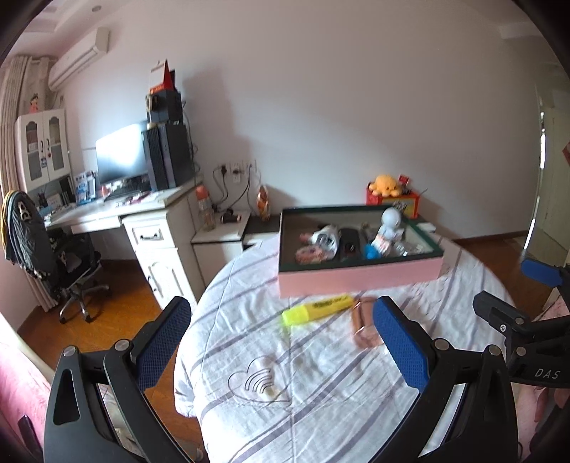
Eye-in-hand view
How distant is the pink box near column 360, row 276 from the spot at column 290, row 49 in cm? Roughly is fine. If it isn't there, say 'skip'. 144 cm
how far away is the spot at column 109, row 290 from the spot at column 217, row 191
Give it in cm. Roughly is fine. 126 cm
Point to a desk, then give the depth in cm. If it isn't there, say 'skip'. column 143, row 213, 94 cm
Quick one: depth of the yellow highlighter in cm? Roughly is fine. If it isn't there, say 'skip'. 28 cm
